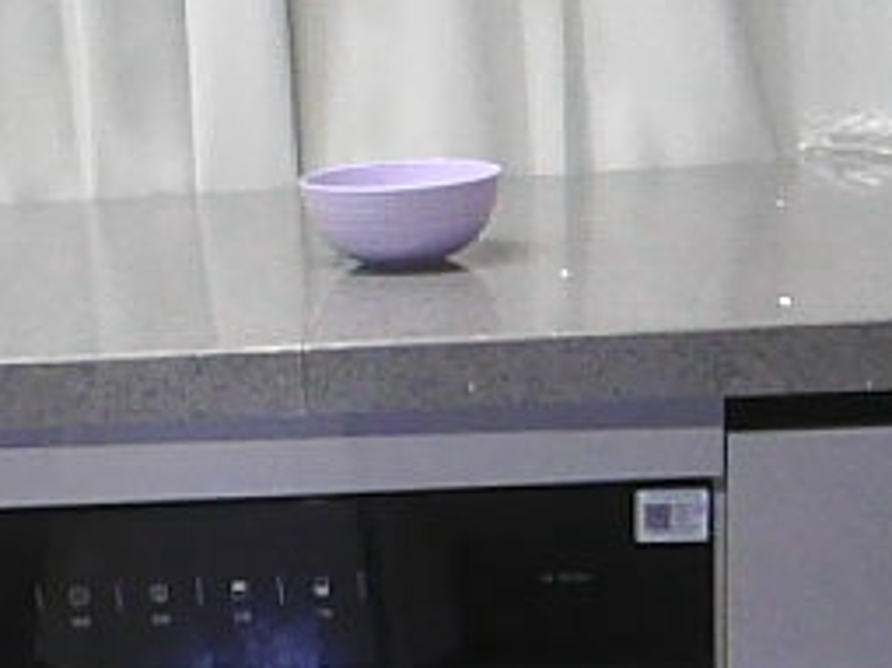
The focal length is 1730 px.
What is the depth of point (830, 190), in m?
1.32
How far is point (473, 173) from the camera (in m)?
1.17
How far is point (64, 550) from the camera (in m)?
0.93
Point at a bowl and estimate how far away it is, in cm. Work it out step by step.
Location: (418, 208)
Endpoints: (311, 219), (492, 205)
Size in pixels = √((492 − 311)² + (219 − 205)²) = 182 px
Physical size ≈ 12.0 cm
Depth = focal length × physical size / size in pixels = 1730 × 12.0 / 182 = 114.1 cm
